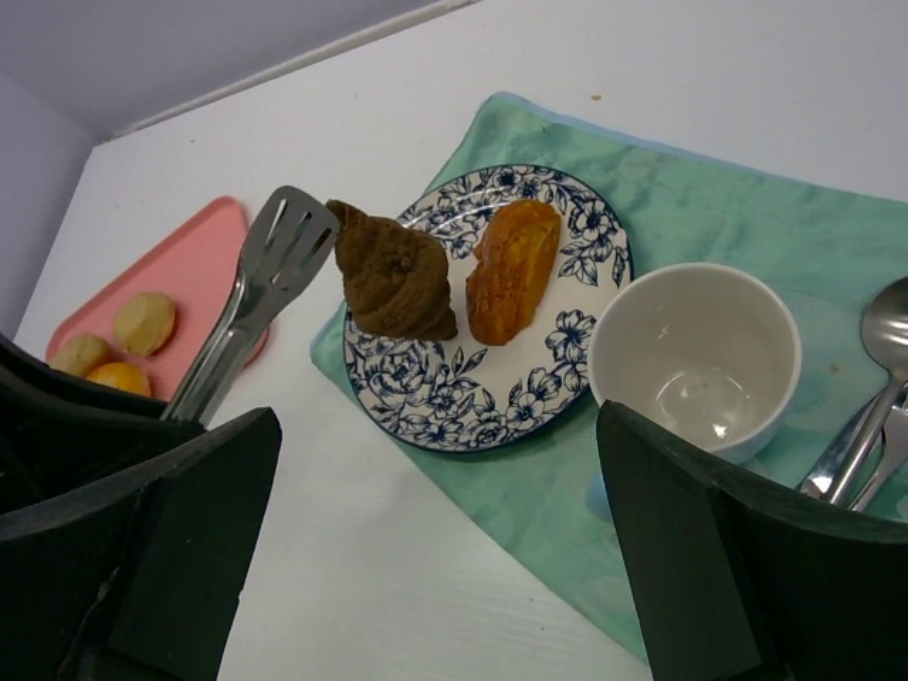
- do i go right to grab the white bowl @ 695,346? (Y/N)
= Y
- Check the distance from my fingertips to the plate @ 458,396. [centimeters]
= 22.7
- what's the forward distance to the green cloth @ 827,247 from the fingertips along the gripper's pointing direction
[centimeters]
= 15.5
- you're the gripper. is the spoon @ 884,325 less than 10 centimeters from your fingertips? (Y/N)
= N
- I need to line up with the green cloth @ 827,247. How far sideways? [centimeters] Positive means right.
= 21.1
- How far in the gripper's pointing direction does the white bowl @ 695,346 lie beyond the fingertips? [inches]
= 4.0
